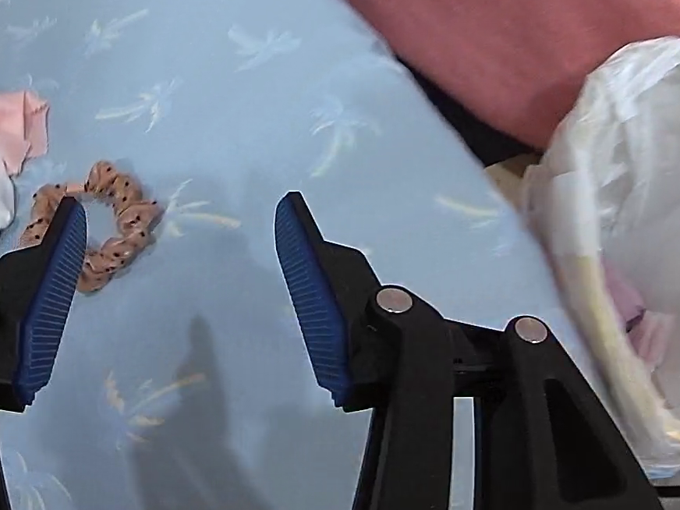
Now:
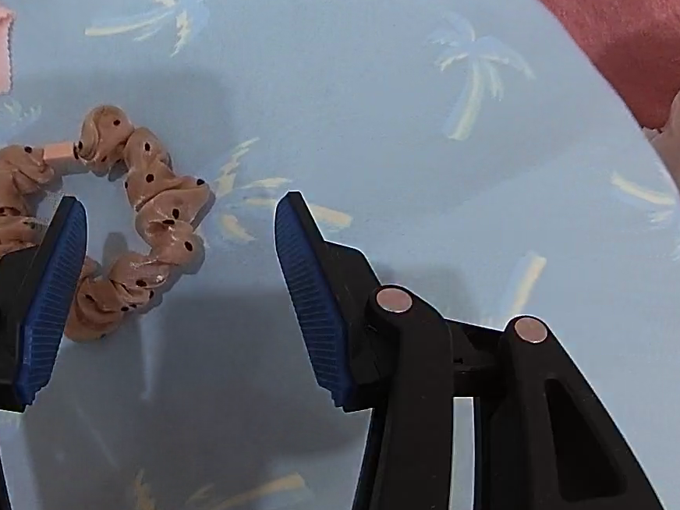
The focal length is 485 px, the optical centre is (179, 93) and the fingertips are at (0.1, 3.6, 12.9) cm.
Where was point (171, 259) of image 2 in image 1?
[133, 241]
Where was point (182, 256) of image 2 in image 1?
[139, 241]
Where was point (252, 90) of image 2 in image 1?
[192, 151]
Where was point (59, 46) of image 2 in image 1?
[77, 126]
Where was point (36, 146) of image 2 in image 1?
[62, 184]
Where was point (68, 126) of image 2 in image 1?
[81, 173]
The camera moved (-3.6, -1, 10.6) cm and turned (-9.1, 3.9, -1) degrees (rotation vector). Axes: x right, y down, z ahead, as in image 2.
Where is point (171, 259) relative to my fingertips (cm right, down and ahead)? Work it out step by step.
In image 1: (133, 241)
Lens distortion: small
With the camera's turn undone = (133, 241) rotated by (9.1, -3.9, 1) degrees = (100, 160)
Disparity in y = 160 − 259 = -99 px
Pixels from centre = 160 − 93 = 67 px
Depth = (focal length × move down − pixels from centre × move ahead) ÷ disparity = (485 × (-1) − 67 × 10.6) ÷ (-99) = (-485 − 710.2) ÷ (-99) = -1195.2 ÷ (-99) = 12.1 cm
Right of the camera ≈ -0.2 cm
Down from the camera ≈ 4.3 cm
Offset = (right, down, depth) − fingertips = (-0.2, 4.3, 12.1) − (0.1, 3.6, 12.9) = (-0.3, 0.7, -0.8) cm
Between the fingers? yes
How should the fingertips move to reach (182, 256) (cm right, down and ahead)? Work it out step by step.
In image 1: (139, 241)
Lens distortion: small
With the camera's turn undone = (139, 241) rotated by (9.1, -3.9, 1) degrees = (106, 160)
Disparity in y = 160 − 256 = -96 px
Pixels from centre = 160 − 93 = 67 px
Depth = (focal length × move down − pixels from centre × move ahead) ÷ disparity = (485 × (-1) − 67 × 10.6) ÷ (-96) = (-485 − 710.2) ÷ (-96) = -1195.2 ÷ (-96) = 12.5 cm
Right of the camera ≈ 0.1 cm
Down from the camera ≈ 4.4 cm
Offset = (right, down, depth) − fingertips = (0.1, 4.4, 12.5) − (0.1, 3.6, 12.9) = (0.0, 0.8, -0.4) cm
Between the fingers? yes
